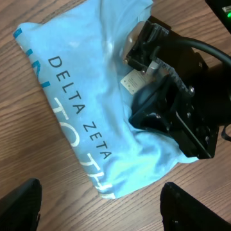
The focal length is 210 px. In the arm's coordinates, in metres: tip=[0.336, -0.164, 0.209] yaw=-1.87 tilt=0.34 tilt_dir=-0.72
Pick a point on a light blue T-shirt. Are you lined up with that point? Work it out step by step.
Light blue T-shirt: pixel (88, 83)
Going straight down, the gripper lands at: (82, 122)
Error right in the image ~ 0.009 m
Error up in the image ~ 0.049 m
Image right, in the arm's axes = (cos(yaw), sin(yaw)) = (cos(-1.87), sin(-1.87)) = (-0.295, -0.956)
Image up, in the arm's axes = (-sin(yaw), cos(yaw)) = (0.956, -0.295)
Move = error right * image right + error up * image up = 0.009 * (-0.295, -0.956) + 0.049 * (0.956, -0.295) = (0.044, -0.023) m
New position = tip + move = (0.336, -0.164) + (0.044, -0.023) = (0.380, -0.187) m
Length of the move = sqrt(0.044**2 + (-0.023)**2) = 0.050 m
Lined up (within 0.02 m)? 0.050 >= 0.02, so no
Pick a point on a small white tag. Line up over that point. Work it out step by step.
Small white tag: pixel (133, 81)
Going straight down, the gripper lands at: (82, 122)
Error right in the image ~ 0.070 m
Error up in the image ~ 0.053 m
Image right, in the arm's axes = (cos(yaw), sin(yaw)) = (cos(-1.87), sin(-1.87)) = (-0.295, -0.956)
Image up, in the arm's axes = (-sin(yaw), cos(yaw)) = (0.956, -0.295)
Move = error right * image right + error up * image up = 0.070 * (-0.295, -0.956) + 0.053 * (0.956, -0.295) = (0.030, -0.083) m
New position = tip + move = (0.336, -0.164) + (0.030, -0.083) = (0.366, -0.247) m
Length of the move = sqrt(0.030**2 + (-0.083)**2) = 0.088 m
Already lined up (within 0.02 m)? 0.088 >= 0.02, so no
